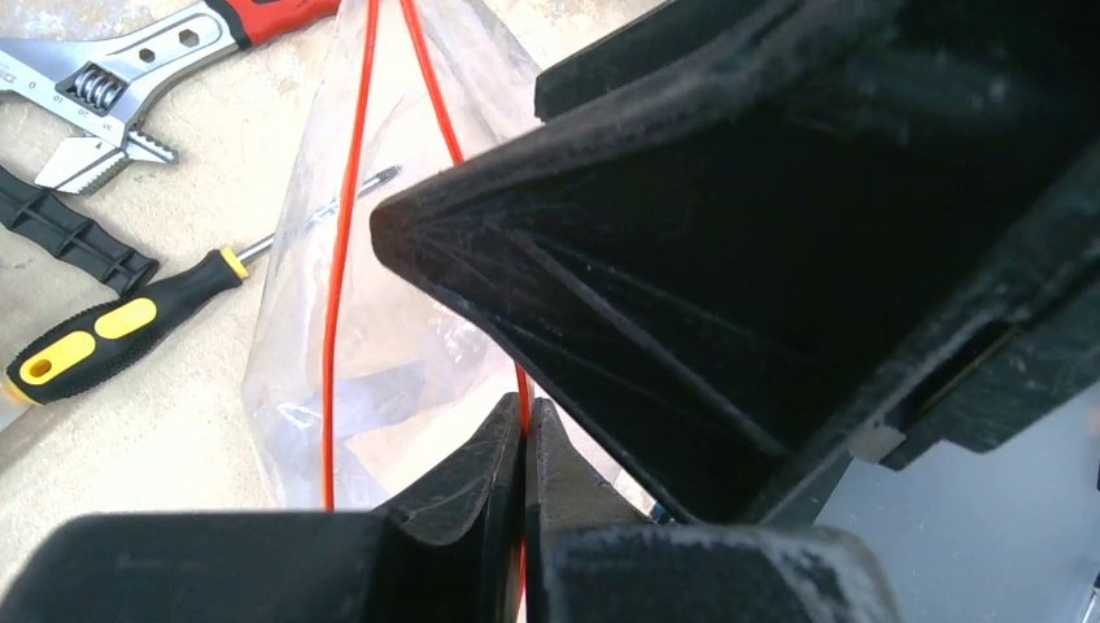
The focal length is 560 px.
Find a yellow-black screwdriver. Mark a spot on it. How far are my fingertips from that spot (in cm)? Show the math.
Where the fingertips would meet: pixel (529, 406), depth ~ 14.8 cm
Yellow-black screwdriver: pixel (108, 336), depth ~ 24.5 cm
Forward = object depth - fingertip depth = 24.5 - 14.8 = 9.7 cm
Right of the fingertips ~ -19.2 cm
Down from the fingertips ~ -1.4 cm
Distance = sqrt(forward**2 + right**2 + down**2) = sqrt(9.7**2 + (-19.2)**2 + (-1.4)**2) = 21.6 cm
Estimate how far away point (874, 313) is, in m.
0.064
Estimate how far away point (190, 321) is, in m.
0.282
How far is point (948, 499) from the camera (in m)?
0.513
